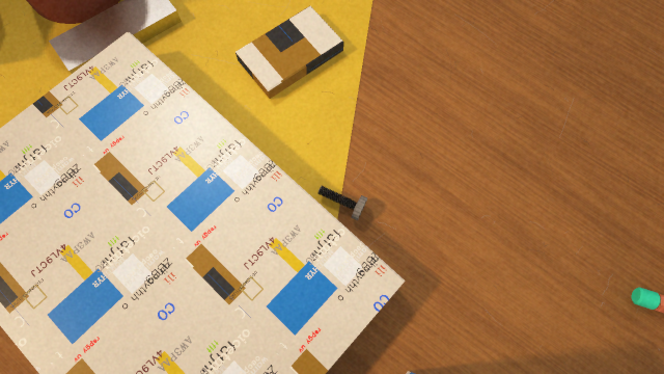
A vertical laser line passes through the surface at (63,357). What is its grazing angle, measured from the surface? about 90 deg
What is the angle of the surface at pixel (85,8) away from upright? about 0 deg
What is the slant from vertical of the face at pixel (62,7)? about 0 deg
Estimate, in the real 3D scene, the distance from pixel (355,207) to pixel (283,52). about 111 millimetres
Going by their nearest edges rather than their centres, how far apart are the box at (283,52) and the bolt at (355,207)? about 69 millimetres
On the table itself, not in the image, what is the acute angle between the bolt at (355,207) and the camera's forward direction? about 68 deg
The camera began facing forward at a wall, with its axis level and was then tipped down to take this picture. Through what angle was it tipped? about 71 deg
